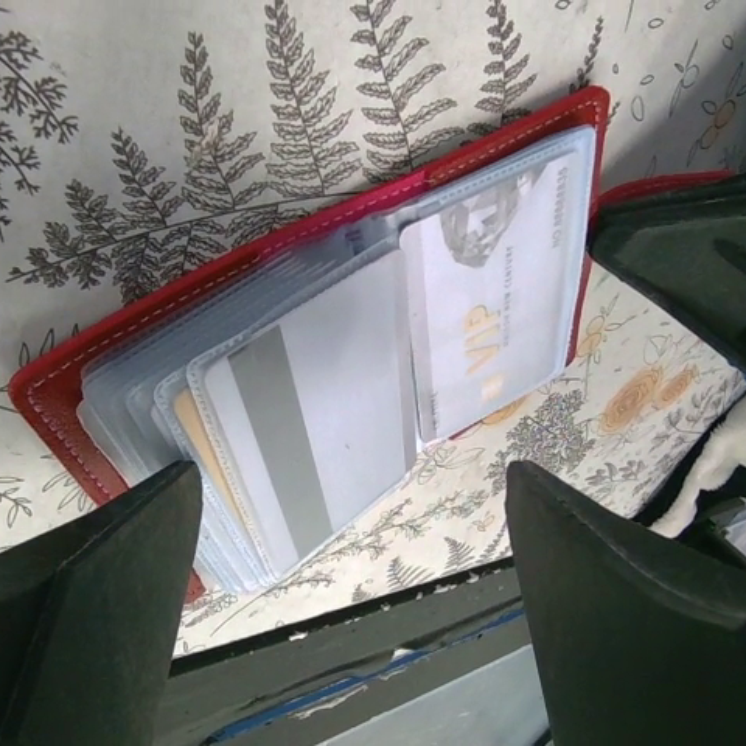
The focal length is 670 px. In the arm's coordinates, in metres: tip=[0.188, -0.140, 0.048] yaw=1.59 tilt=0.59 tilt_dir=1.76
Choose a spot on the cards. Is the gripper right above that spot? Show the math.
Cards: pixel (325, 404)
Going straight down, the gripper lands at: (311, 411)
Gap right in the image: about 0.005 m
Gap up in the image: about -0.002 m
Image right, in the arm's axes = (cos(yaw), sin(yaw)) = (cos(1.59), sin(1.59)) = (-0.019, 1.000)
Image up, in the arm's axes = (-sin(yaw), cos(yaw)) = (-1.000, -0.019)
Move = gap right * image right + gap up * image up = 0.005 * (-0.019, 1.000) + (-0.002) * (-1.000, -0.019) = (0.002, 0.005) m
Goal = tip + move = (0.188, -0.140) + (0.002, 0.005) = (0.190, -0.135) m
Length of the move = sqrt(0.002^2 + 0.005^2) = 0.005 m
Lined up (within 0.02 m)? 0.005 < 0.02, so yes
